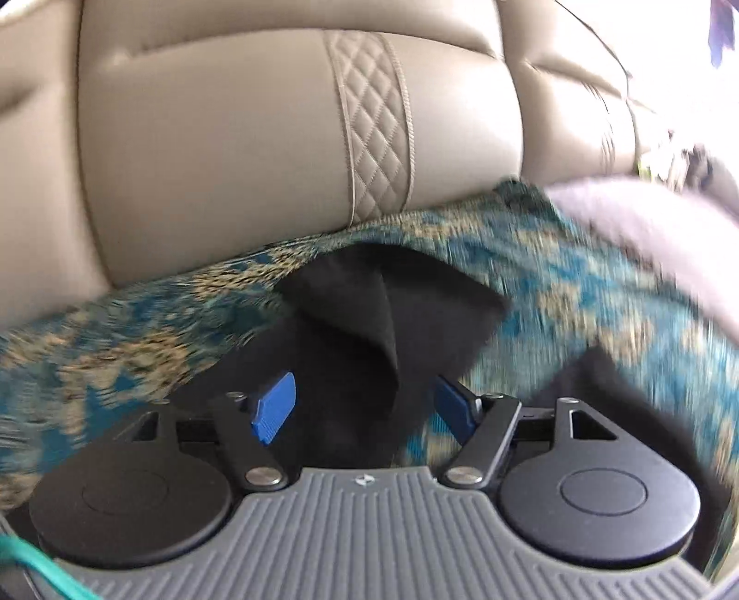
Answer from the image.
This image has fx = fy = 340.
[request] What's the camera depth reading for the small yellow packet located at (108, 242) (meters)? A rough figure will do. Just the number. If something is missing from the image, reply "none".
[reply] none
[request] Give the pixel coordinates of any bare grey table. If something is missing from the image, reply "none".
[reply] none
